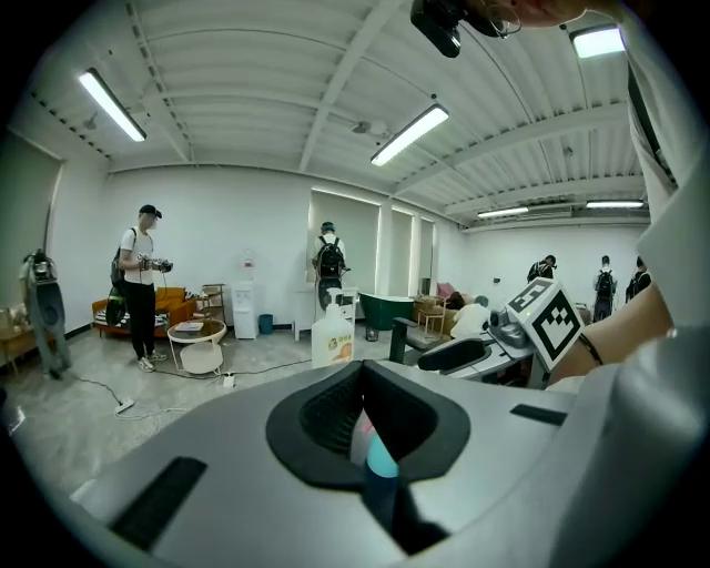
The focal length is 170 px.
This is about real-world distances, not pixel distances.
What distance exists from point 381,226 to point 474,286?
356.6 centimetres

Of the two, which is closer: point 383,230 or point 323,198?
point 323,198

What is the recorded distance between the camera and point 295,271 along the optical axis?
8.760 ft

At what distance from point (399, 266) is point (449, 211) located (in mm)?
1928

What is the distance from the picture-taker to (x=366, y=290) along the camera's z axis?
3.502 meters

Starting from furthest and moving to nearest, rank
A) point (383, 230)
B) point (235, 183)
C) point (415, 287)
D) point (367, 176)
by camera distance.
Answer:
point (415, 287), point (383, 230), point (367, 176), point (235, 183)

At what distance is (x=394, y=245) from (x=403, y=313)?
5.046ft

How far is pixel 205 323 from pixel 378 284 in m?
3.047

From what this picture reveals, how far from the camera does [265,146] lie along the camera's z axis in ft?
6.048

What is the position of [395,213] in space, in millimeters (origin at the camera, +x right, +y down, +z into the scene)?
(883, -1595, 3610)

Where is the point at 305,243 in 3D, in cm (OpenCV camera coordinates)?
(-86.0, -66.9, 270.6)

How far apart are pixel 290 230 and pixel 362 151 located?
165.1cm

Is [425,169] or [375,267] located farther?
[375,267]

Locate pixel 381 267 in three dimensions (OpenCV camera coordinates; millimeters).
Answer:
(519, -329, 3548)

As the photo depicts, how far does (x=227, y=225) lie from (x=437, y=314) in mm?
3775

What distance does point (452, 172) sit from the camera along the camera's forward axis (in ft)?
7.525

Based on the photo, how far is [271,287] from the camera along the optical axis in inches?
98.63

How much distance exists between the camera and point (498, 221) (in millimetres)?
3647

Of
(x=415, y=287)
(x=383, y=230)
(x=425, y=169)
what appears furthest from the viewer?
(x=415, y=287)

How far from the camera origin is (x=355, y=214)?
3170 mm

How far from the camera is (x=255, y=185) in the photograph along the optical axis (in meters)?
2.200

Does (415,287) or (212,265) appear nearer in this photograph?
(212,265)

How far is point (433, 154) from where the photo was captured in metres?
1.740
